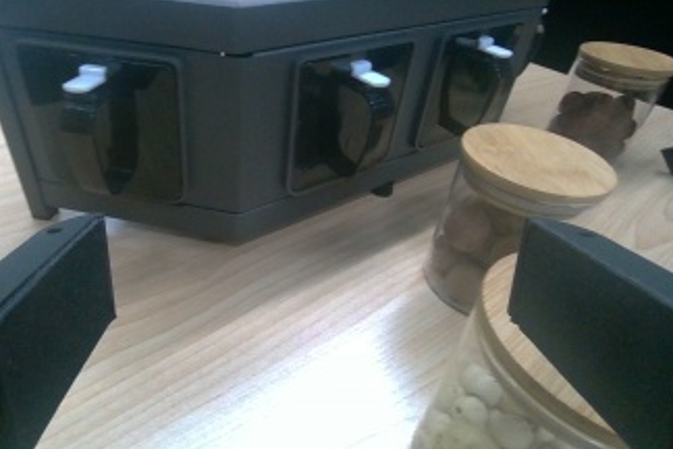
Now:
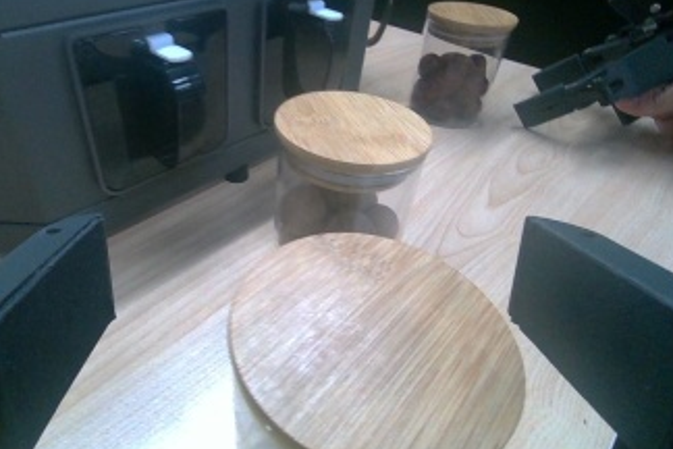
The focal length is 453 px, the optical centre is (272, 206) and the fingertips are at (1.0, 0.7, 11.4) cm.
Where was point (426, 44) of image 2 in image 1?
[572, 82]
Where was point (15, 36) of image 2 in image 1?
[262, 56]
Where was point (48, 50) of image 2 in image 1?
[281, 69]
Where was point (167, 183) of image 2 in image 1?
[333, 190]
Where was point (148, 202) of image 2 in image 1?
[314, 205]
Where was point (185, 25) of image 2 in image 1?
[381, 55]
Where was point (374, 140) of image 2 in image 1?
[561, 173]
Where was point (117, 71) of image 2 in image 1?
[319, 90]
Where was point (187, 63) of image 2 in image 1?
[384, 88]
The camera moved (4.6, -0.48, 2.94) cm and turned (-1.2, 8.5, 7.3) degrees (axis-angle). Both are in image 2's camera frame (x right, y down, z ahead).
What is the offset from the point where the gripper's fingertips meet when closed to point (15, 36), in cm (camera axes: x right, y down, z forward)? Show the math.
Same point in image 1: (262, 56)
Lens distortion: small
Without the rotation = (262, 56) rotated by (1.2, -8.5, -7.3) degrees = (174, 50)
Parallax in x = 174 − 15 = 159 px
Pixels from centre = 174 − 272 = -98 px
Depth = (focal length × move right − pixels from centre × move ahead) ÷ parallax = (453 × 4.6 − (-98) × 2.94) ÷ 159 = (2083.8 − (-288.12)) ÷ 159 = 2371.92 ÷ 159 = 14.9 cm
Right of the camera = (x − centre x) × depth ÷ focal length = (15 − 272) × 14.9 ÷ 453 = -8.5 cm
Down from the camera = (y − centre y) × depth ÷ focal length = (36 − 206) × 14.9 ÷ 453 = -5.6 cm
Offset = (right, down, depth) − fingertips = (-8.5, -5.6, 14.9) − (1.0, 0.7, 11.4) = (-9.5, -6.3, 3.5) cm
Would the fingertips close on that exact spot? no
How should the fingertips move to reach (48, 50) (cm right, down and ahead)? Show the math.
Same point in image 1: (281, 69)
Lens distortion: small
Without the rotation = (281, 69) rotated by (1.2, -8.5, -7.3) degrees = (195, 61)
Parallax in x = 195 − 48 = 147 px
Pixels from centre = 195 − 272 = -77 px
Depth = (focal length × move right − pixels from centre × move ahead) ÷ parallax = (453 × 4.6 − (-77) × 2.94) ÷ 147 = (2083.8 − (-226.38)) ÷ 147 = 2310.18 ÷ 147 = 15.7 cm
Right of the camera = (x − centre x) × depth ÷ focal length = (48 − 272) × 15.7 ÷ 453 = -7.8 cm
Down from the camera = (y − centre y) × depth ÷ focal length = (50 − 206) × 15.7 ÷ 453 = -5.4 cm
Offset = (right, down, depth) − fingertips = (-7.8, -5.4, 15.7) − (1.0, 0.7, 11.4) = (-8.8, -6.1, 4.3) cm
Would the fingertips close on that exact spot? no
